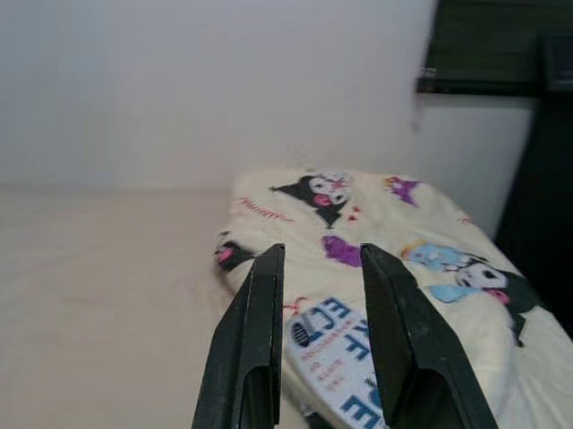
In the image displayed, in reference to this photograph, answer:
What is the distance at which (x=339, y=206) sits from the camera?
38.44 inches

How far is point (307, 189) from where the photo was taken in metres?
1.014

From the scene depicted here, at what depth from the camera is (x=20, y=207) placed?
1000mm

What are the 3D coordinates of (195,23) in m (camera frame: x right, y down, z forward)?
(-0.244, -0.487, 0.931)

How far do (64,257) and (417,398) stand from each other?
95.0 centimetres

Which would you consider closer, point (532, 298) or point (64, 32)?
point (532, 298)

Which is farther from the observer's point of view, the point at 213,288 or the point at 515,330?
the point at 213,288

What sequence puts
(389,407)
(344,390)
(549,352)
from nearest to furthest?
(389,407)
(344,390)
(549,352)

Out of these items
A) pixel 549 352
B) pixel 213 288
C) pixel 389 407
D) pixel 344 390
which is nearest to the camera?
pixel 389 407

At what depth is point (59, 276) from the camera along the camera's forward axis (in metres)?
0.796

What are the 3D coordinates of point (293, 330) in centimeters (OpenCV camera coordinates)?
(0.6, 16.9, 50.6)

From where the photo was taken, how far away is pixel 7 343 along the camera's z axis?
1.999 feet

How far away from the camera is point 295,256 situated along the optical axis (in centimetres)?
74.6

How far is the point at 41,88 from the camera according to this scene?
0.980 metres

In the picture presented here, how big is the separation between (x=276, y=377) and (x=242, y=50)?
1.024 m

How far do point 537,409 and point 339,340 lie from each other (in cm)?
26.8

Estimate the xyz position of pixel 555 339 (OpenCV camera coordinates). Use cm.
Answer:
(44.4, 21.5, 59.7)

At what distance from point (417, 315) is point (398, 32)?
109.1 cm

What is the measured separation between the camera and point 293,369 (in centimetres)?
48.3

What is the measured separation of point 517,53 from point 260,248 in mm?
953

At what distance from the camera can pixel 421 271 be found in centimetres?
73.6

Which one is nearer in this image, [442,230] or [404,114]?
[442,230]

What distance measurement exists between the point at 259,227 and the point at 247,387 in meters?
0.779
